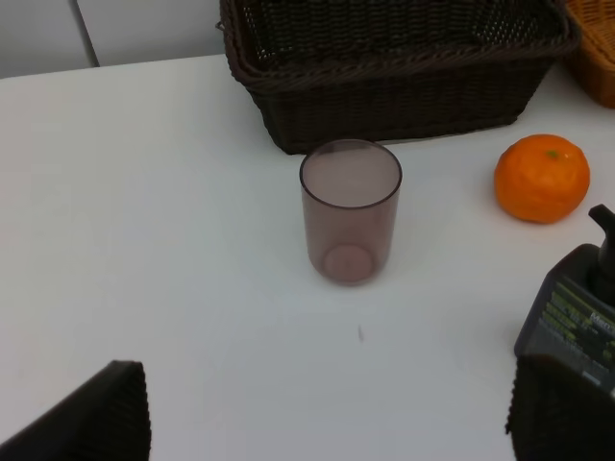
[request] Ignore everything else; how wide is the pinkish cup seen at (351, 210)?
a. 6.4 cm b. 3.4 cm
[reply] a
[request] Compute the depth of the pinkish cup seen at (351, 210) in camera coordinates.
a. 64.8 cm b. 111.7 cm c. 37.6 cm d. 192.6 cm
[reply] c
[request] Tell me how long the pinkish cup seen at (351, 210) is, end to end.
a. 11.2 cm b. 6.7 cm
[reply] a
